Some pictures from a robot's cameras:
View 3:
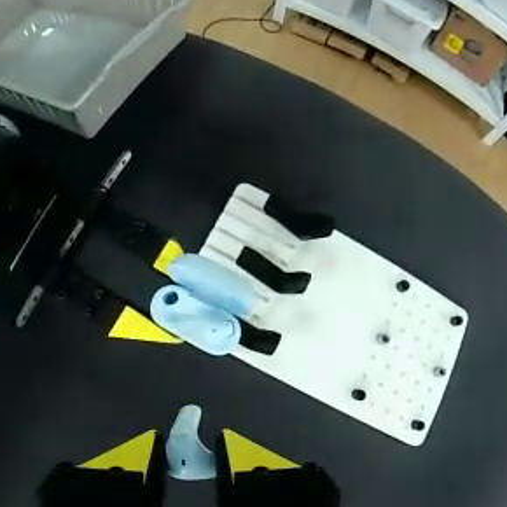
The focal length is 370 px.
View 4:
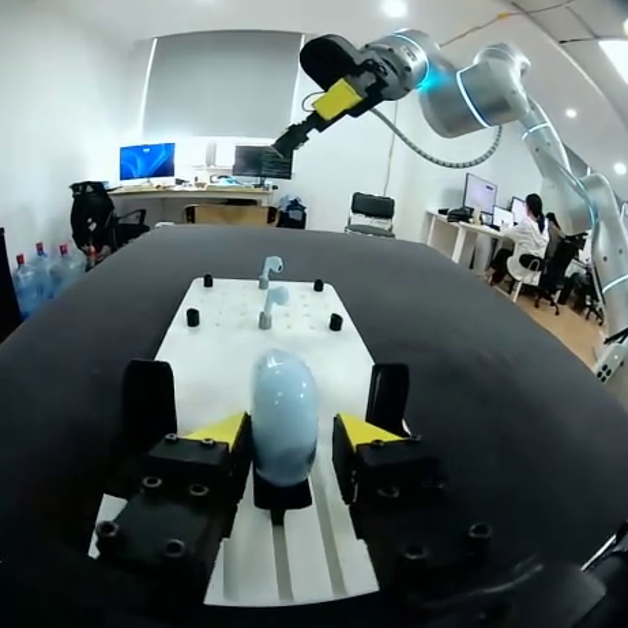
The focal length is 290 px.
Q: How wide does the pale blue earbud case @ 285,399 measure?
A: ~2.4cm.
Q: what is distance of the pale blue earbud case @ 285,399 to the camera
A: ~9.4cm.
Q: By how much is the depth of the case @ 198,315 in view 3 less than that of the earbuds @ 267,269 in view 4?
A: 10.6cm.
